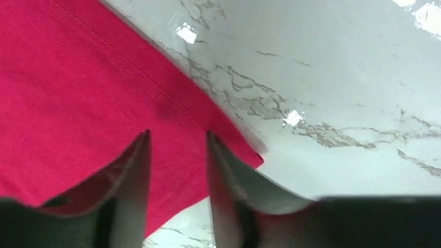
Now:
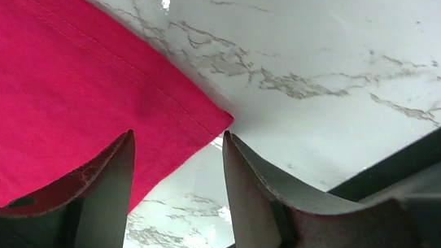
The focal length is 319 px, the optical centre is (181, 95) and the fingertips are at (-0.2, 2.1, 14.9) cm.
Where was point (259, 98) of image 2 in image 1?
[291, 143]
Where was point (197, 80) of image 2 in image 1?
[234, 119]
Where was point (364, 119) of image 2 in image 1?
[389, 172]
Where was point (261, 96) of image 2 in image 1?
[293, 140]
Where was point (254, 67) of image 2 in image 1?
[289, 114]
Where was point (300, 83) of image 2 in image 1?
[331, 133]
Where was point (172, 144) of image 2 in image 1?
[201, 176]
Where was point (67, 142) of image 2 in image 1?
[97, 164]
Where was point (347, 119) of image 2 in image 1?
[372, 170]
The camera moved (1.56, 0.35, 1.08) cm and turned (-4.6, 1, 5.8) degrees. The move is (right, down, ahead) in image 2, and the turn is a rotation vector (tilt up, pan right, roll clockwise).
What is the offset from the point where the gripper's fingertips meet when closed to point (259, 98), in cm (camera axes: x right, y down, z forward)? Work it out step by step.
Same point in image 1: (291, 143)
Lens distortion: small
With the camera's turn undone = (291, 143) rotated by (4.6, -1, -5.8) degrees = (287, 106)
Parallax in x = 287 - 259 = 28 px
Pixels from centre = 287 - 181 = 106 px
Depth = (focal length × move right - pixels from centre × move ahead) / parallax = (319 × 1.56 - 106 × 1.08) / 28 = (497.64 - 114.48) / 28 = 383.16 / 28 = 13.7 cm
Right of the camera = (x - centre x) × depth / focal length = (259 - 181) × 13.7 / 319 = 3.3 cm
Down from the camera = (y - centre y) × depth / focal length = (98 - 95) × 13.7 / 319 = 0.1 cm
Offset = (right, down, depth) - fingertips = (3.3, 0.1, 13.7) - (-0.2, 2.1, 14.9) = (3.5, -2.0, -1.2) cm
Between the fingers? no
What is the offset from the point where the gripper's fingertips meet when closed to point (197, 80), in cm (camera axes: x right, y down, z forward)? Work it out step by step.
Same point in image 1: (234, 119)
Lens distortion: small
With the camera's turn undone = (234, 119) rotated by (4.6, -1, -5.8) degrees = (229, 88)
Parallax in x = 229 - 197 = 32 px
Pixels from centre = 229 - 181 = 48 px
Depth = (focal length × move right - pixels from centre × move ahead) / parallax = (319 × 1.56 - 48 × 1.08) / 32 = (497.64 - 51.84) / 32 = 445.8 / 32 = 13.9 cm
Right of the camera = (x - centre x) × depth / focal length = (197 - 181) × 13.9 / 319 = 0.7 cm
Down from the camera = (y - centre y) × depth / focal length = (80 - 95) × 13.9 / 319 = -0.7 cm
Offset = (right, down, depth) - fingertips = (0.7, -0.7, 13.9) - (-0.2, 2.1, 14.9) = (0.9, -2.8, -1.0) cm
Between the fingers? no
